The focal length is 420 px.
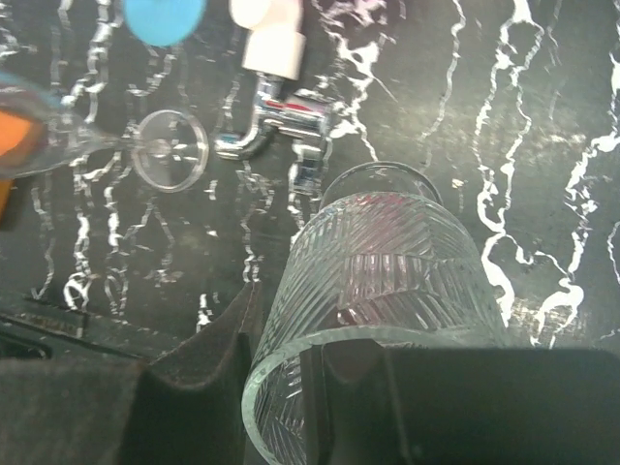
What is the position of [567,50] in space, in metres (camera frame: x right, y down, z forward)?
(0.158, -0.112, 0.267)

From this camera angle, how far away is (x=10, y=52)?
1.215ft

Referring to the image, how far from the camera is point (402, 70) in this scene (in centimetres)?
29.1

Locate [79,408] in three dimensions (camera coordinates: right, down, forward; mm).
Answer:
(-17, 13, 30)

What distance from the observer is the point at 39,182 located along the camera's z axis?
0.377 m

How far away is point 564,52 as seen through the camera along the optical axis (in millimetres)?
267

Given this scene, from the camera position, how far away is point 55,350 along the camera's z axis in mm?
395

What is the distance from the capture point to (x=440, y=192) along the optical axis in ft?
0.961

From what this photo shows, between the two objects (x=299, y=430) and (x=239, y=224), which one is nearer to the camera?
(x=299, y=430)

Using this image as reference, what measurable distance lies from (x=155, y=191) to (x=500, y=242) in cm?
26.7

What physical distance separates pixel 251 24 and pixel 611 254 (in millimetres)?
270

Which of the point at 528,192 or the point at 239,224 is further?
the point at 239,224

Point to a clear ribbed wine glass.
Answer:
[387,262]

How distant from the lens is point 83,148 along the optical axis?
23.8 centimetres

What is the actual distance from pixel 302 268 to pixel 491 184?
21.1cm

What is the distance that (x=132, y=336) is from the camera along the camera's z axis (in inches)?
14.76

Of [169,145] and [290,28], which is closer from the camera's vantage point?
[290,28]

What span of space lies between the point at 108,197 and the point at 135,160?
0.044 meters
